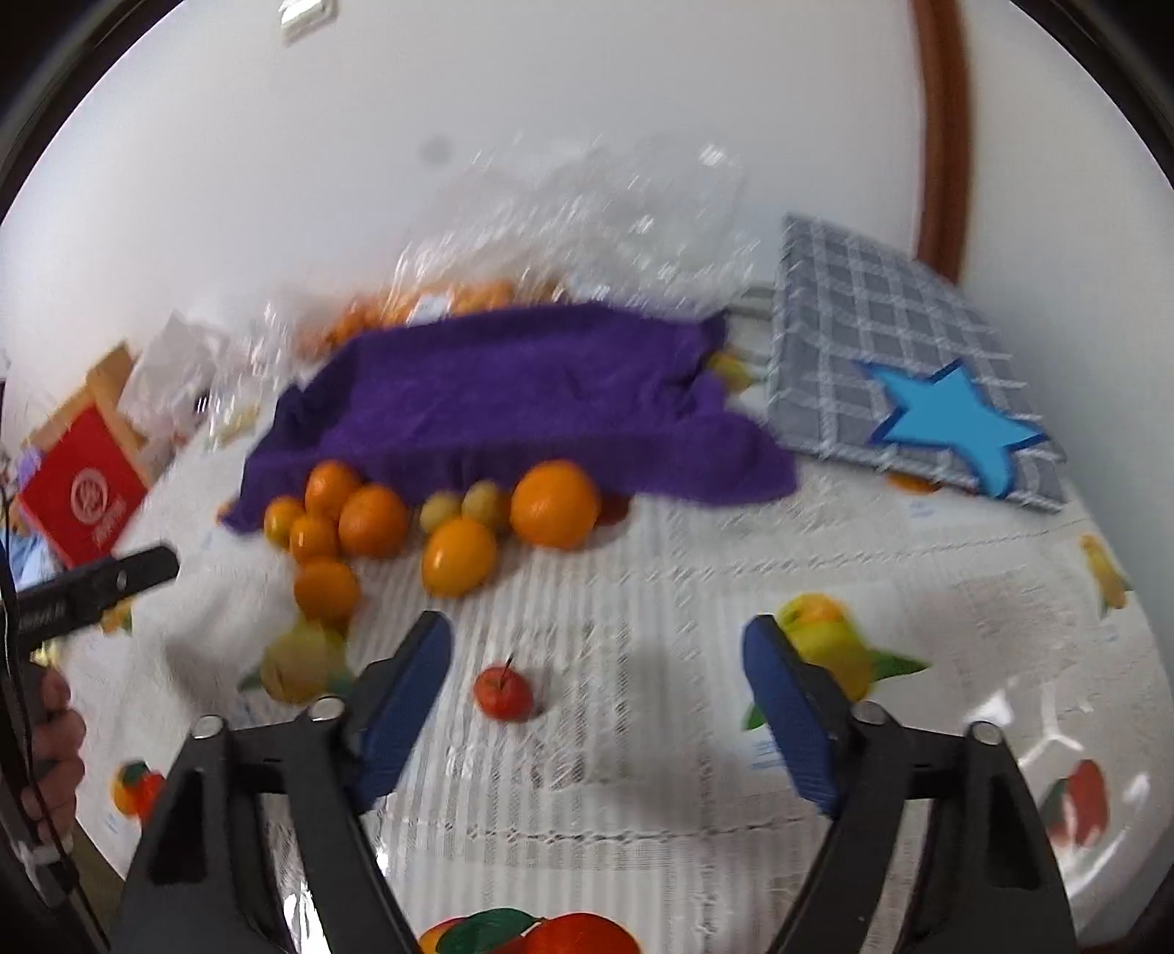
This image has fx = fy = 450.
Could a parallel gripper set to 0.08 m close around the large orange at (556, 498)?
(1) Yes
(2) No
1
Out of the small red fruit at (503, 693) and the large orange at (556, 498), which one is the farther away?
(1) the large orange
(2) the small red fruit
1
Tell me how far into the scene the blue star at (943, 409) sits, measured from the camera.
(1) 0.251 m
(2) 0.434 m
1
